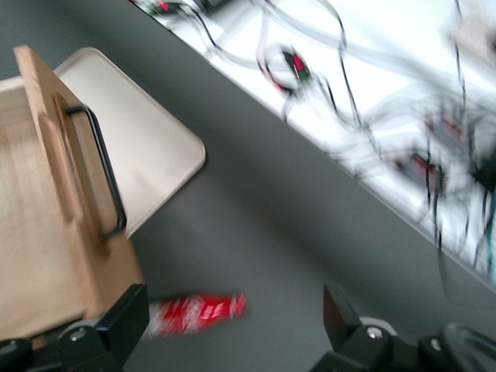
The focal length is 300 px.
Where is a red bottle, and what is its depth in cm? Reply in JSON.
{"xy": [190, 314], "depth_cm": 53.8}
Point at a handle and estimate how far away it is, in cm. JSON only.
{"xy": [118, 201], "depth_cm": 27.9}
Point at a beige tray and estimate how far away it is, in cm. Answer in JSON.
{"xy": [156, 154], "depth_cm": 61.3}
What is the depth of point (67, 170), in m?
0.248
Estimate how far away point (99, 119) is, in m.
0.626
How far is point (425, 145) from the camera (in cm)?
61.5
